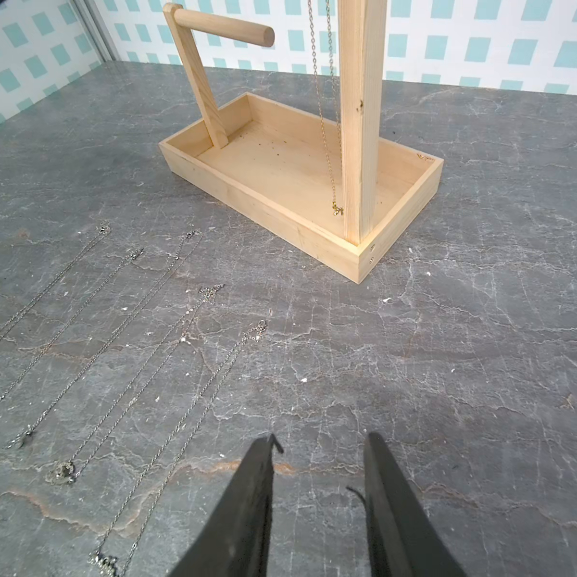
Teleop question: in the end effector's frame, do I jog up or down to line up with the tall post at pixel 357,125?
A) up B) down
A) up
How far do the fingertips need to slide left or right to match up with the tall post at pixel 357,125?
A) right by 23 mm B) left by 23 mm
A) right by 23 mm
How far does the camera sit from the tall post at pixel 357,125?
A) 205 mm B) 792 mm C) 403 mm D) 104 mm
A) 205 mm
